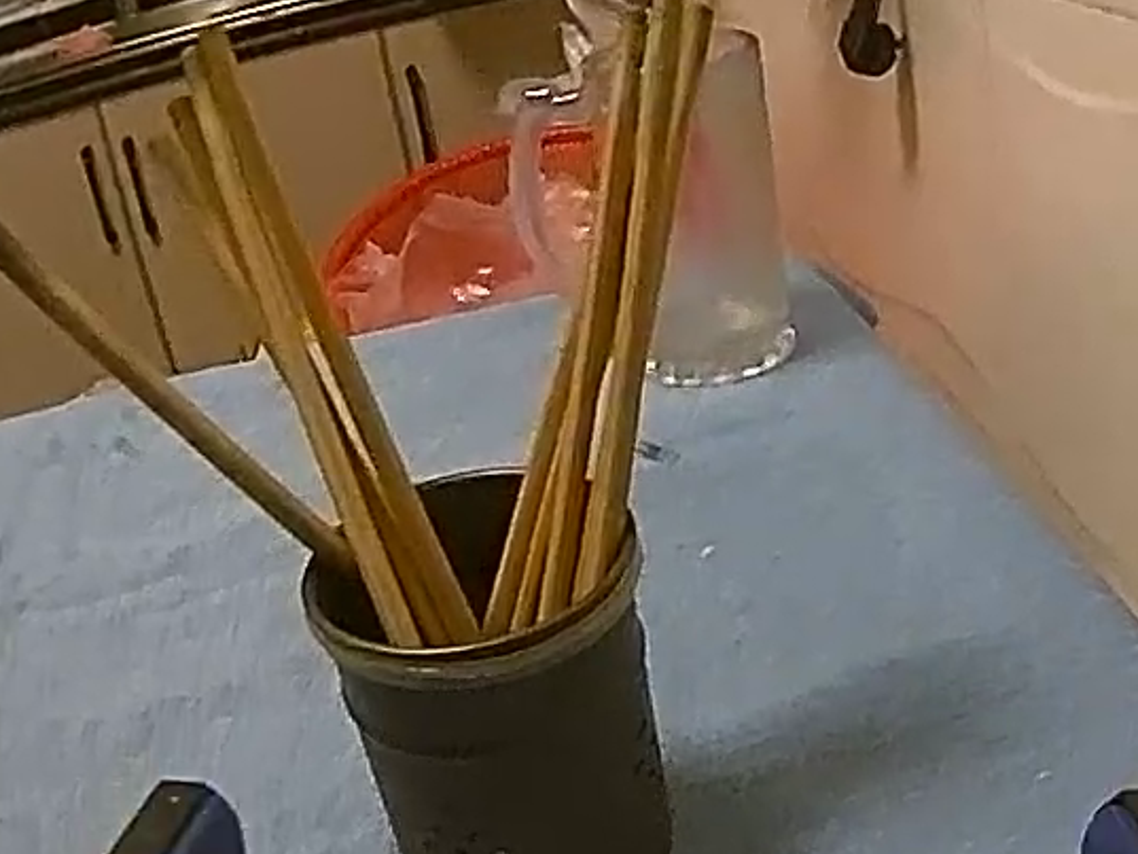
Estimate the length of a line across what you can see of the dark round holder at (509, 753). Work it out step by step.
Actual size ≈ 6.9 cm
Edges: (369, 761), (653, 727)
Size in pixels = sqrt((653 - 369)^2 + (761 - 727)^2) = 286 px
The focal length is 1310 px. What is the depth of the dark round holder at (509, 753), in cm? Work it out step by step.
Distance = focal length * actual size / size in pixels = 1310 * 6.9 / 286 = 31.6 cm
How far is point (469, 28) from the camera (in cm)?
151.6
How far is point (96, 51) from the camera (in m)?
1.513
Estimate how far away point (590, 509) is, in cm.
30.9
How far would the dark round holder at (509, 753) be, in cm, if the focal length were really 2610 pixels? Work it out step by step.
Distance = focal length * actual size / size in pixels = 2610 * 6.9 / 286 = 63.0 cm
